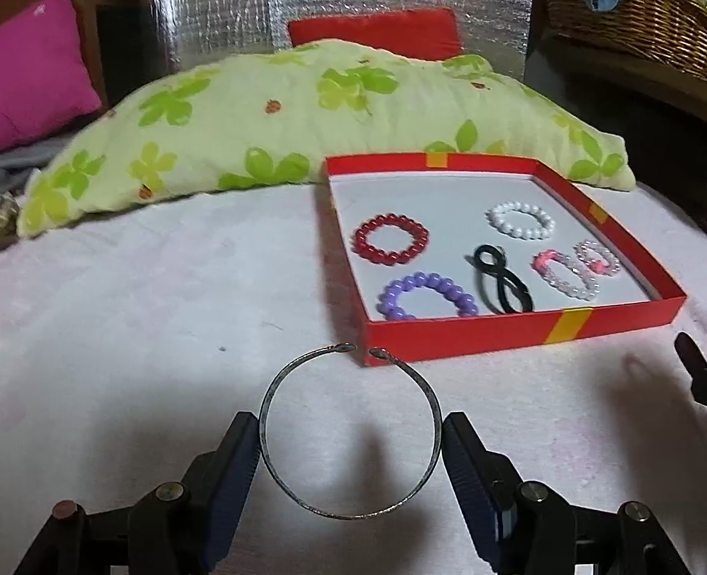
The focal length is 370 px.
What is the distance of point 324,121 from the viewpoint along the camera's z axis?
0.38 metres

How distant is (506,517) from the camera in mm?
65

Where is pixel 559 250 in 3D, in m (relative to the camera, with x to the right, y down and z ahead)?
(0.180, -0.036, 0.290)

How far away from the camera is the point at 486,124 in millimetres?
401

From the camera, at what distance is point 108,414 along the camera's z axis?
0.17 meters

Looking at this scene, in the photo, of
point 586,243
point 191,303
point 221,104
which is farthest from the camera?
point 221,104

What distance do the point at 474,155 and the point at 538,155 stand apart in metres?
0.10

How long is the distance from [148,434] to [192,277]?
135mm

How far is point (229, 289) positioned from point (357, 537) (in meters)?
0.19

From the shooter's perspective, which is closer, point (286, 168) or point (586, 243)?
point (586, 243)

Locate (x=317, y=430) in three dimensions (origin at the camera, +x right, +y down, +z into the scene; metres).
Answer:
(-0.018, 0.069, 0.171)

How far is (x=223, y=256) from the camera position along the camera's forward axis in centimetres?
28.8

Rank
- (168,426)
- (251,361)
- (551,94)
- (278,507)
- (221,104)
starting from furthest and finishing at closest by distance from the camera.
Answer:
(551,94) → (221,104) → (251,361) → (168,426) → (278,507)

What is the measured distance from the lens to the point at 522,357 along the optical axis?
20.2cm

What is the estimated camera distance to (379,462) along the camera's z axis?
15.6 centimetres

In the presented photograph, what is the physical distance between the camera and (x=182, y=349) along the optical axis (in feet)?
0.69

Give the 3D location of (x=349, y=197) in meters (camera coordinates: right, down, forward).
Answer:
(-0.003, -0.087, 0.352)

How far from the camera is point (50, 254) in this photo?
1.040 feet

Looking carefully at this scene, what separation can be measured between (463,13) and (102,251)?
97.2 centimetres

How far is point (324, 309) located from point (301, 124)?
0.792 ft

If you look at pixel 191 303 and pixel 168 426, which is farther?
pixel 191 303

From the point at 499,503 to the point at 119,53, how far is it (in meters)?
1.08

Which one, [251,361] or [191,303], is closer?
[251,361]
